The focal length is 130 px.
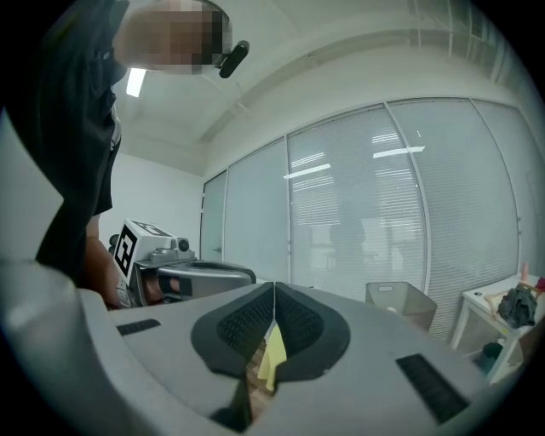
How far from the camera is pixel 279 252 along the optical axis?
124.0 cm

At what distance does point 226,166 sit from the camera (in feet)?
6.612

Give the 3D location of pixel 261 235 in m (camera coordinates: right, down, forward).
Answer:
(-0.129, 0.183, 1.412)

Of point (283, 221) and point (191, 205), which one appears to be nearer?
point (283, 221)

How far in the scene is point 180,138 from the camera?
212.4 centimetres

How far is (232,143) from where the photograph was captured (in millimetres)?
1991

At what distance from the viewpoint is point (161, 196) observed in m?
1.912

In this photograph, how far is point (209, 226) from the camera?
218.4cm

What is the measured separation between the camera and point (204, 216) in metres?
2.370

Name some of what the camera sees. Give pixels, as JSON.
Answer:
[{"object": "basket", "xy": [400, 304]}]

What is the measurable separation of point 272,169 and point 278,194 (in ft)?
1.036

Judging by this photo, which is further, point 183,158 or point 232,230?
point 183,158

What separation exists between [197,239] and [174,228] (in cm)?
50.6

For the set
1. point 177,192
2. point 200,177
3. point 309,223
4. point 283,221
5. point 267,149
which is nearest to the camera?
point 309,223

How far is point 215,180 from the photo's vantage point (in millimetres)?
2239

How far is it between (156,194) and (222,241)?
1559mm

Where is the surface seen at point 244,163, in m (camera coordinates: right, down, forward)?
(-0.396, -0.783, 1.733)

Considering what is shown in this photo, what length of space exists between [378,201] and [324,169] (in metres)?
0.528
